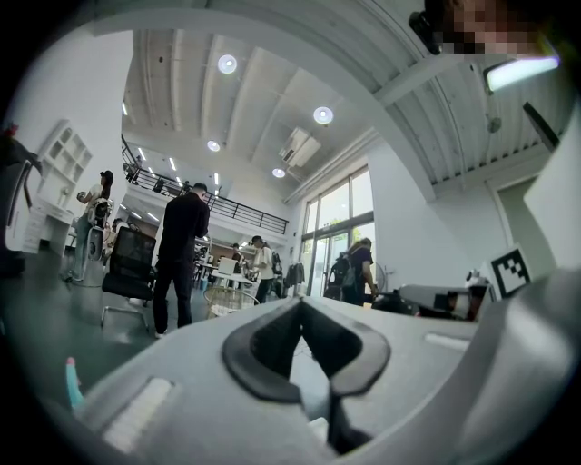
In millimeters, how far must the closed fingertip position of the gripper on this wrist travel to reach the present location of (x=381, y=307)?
1998

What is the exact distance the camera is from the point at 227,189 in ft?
20.477

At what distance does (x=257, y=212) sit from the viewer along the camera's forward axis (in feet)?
19.940

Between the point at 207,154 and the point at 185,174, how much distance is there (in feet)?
5.744

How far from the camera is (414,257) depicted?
1.879 metres

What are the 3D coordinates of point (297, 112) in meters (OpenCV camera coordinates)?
(0.016, -3.853, 3.683)

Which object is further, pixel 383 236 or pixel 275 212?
pixel 275 212

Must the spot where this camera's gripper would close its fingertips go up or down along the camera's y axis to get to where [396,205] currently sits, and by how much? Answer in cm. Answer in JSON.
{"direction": "up", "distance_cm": 53.7}

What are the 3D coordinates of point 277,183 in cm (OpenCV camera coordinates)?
(-100.0, -234.9, 681.6)

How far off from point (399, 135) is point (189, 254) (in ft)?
7.854

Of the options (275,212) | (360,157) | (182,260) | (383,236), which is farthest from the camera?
(275,212)

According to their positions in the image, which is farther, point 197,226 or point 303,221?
point 303,221

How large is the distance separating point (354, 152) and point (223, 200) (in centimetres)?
545.7

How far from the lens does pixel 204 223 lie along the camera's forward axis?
4.022 ft

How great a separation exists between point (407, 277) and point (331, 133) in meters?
4.781

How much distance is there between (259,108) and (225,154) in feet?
9.598

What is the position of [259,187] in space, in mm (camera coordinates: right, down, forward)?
(-1827, -2039, 6373)

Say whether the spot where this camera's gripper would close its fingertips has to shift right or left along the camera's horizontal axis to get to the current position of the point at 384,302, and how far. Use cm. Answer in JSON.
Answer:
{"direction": "right", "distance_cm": 112.9}

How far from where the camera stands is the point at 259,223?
5.993m

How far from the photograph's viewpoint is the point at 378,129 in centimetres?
104.1

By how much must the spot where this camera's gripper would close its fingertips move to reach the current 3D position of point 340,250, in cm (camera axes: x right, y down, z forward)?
(126.9, 55.2, 372.7)

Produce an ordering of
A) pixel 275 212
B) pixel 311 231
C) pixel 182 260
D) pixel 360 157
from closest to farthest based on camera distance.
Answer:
pixel 182 260
pixel 360 157
pixel 311 231
pixel 275 212

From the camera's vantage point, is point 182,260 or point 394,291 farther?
point 394,291

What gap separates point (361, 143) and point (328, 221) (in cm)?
271.1

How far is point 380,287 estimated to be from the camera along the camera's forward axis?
7.291 feet

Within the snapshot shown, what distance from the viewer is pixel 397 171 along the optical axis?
253.6 cm

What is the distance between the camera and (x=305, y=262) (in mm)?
5033
